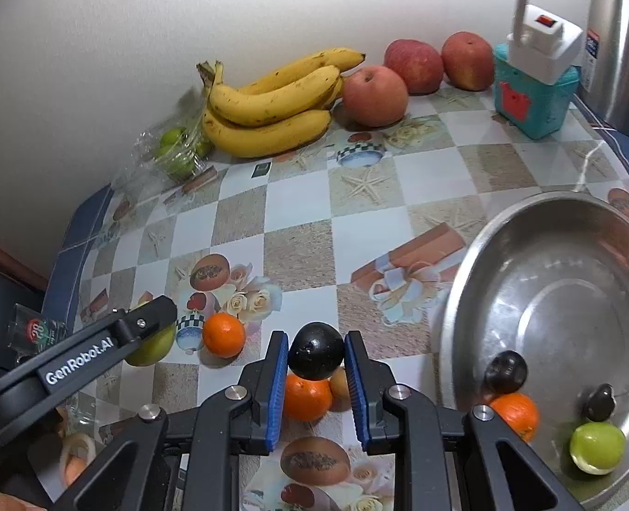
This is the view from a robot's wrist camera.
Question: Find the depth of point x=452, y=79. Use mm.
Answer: 281 mm

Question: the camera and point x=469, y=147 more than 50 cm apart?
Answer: nope

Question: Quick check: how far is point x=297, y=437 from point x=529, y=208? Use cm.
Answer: 24.4 cm

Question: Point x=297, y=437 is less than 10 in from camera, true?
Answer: yep

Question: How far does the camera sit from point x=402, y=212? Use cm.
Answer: 23.3 cm

